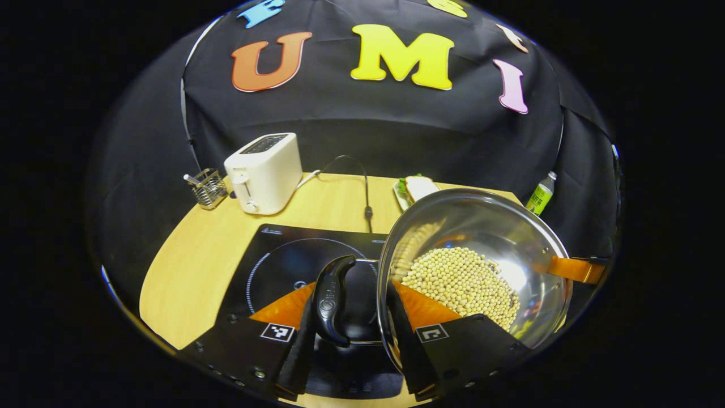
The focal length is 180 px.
What distance is the spot at x=438, y=114 from the camera at in cm?

49

How far is the spot at x=489, y=183 from me, looking through this camera in cm?

65

How much is the distance from the spot at x=438, y=114 to the spot at x=306, y=196 in cm?

52

Judging by depth only, is the spot at x=221, y=229 nearer to the viewer than the spot at x=298, y=155? Return a boolean.

true

Kindly provide the distance between the spot at x=348, y=193 and the spot at x=450, y=214. I need it in cm.

32

Which is further into the scene, the spot at x=348, y=193 or the spot at x=450, y=214?

spot at x=348, y=193

